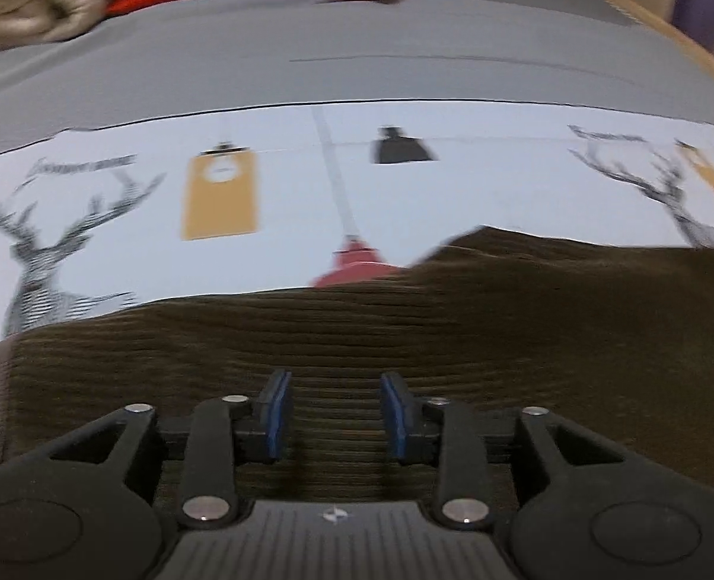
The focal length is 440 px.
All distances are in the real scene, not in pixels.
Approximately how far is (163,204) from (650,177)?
1.647 ft

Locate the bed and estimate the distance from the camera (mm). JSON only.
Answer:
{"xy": [351, 55], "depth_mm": 536}

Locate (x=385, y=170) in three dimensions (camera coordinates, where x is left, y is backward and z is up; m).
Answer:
(-0.026, -0.384, 0.105)

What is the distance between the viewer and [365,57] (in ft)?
1.755

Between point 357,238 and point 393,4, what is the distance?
0.629 meters

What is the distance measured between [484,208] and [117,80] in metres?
0.489

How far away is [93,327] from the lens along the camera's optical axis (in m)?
0.211

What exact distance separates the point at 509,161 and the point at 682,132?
1.232ft

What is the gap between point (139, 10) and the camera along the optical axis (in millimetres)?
632

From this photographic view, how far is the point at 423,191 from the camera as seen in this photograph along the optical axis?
1.214 ft

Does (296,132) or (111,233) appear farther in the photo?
(296,132)

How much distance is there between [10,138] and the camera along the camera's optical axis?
40.5cm

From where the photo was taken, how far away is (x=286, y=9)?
25.51 inches

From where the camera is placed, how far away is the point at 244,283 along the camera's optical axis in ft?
0.943

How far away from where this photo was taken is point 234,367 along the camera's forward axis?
21.7cm

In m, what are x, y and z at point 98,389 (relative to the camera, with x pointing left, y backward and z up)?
(0.130, -0.194, -0.052)

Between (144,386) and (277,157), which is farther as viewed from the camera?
(277,157)

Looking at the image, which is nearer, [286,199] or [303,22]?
[286,199]
